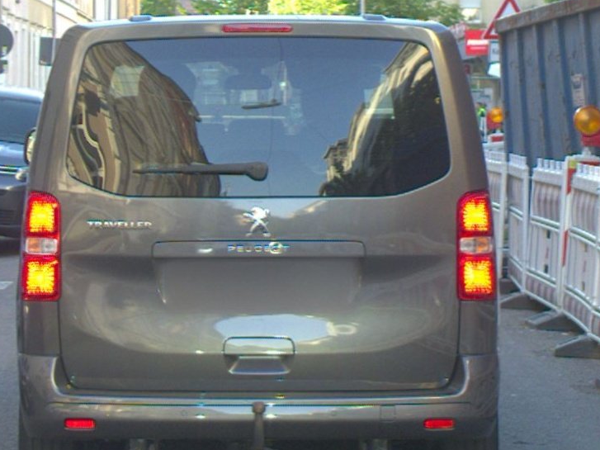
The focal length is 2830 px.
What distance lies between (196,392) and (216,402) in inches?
3.3

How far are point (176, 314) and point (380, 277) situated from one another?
0.74 metres

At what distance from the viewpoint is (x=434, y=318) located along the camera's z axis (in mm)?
10171

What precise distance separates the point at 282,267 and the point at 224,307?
0.83 feet

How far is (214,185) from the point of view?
10.1m

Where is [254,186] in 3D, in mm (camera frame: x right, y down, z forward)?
(-161, -137, 10090)

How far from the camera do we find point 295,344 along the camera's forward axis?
10.2 metres

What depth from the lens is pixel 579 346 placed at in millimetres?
18900

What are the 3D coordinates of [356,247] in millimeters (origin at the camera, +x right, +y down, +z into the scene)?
(202, 79, 10115)

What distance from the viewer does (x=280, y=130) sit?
10194mm

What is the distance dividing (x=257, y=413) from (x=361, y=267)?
24.9 inches

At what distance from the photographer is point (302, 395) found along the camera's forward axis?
10129mm

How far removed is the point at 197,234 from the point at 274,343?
1.57ft

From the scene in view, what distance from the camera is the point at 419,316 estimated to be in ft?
33.4

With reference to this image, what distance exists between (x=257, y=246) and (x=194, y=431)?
695 mm

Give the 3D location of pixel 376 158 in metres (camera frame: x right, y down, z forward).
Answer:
(0.27, -0.24, 10.14)

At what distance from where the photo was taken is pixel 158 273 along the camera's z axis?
10120 mm

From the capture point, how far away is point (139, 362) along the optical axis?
10155 mm
